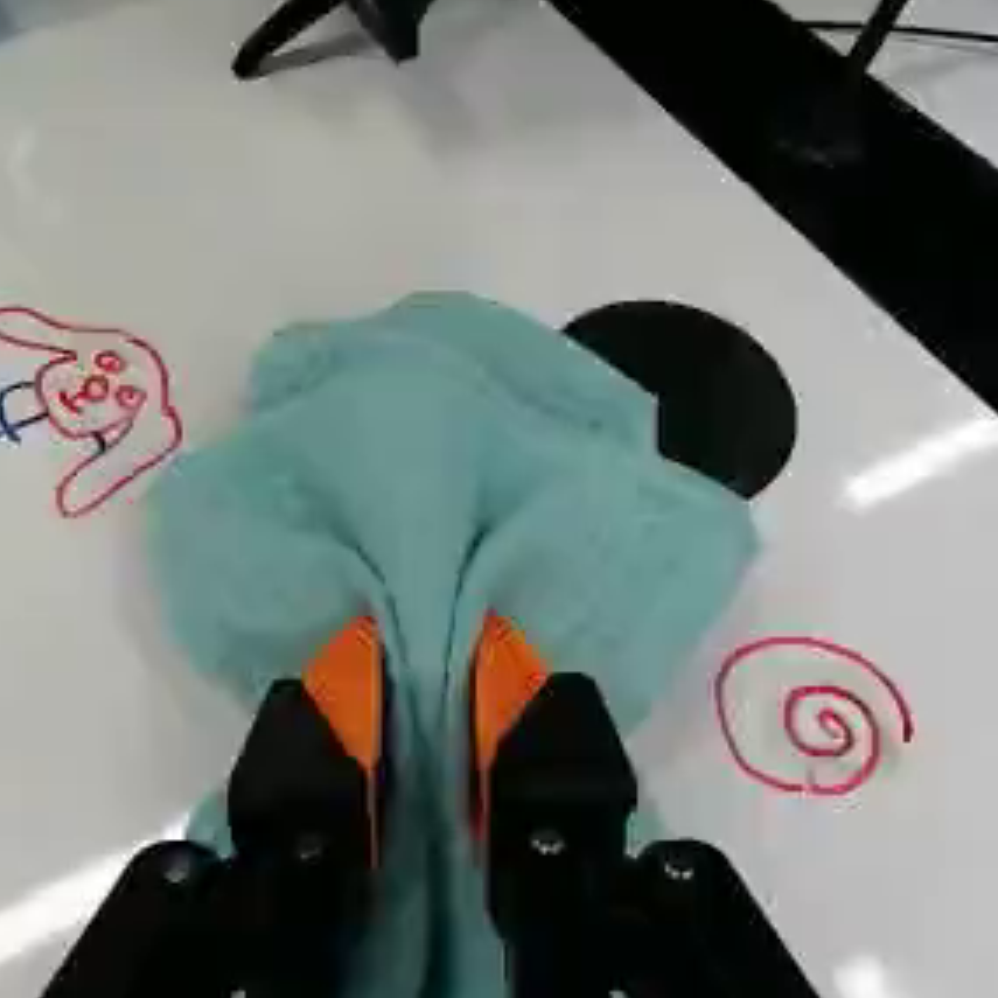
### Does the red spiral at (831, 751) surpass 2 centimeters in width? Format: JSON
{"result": true}

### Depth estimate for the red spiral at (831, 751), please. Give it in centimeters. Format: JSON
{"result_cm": 22.8}

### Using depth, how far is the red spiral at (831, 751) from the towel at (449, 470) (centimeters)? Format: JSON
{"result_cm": 13.4}

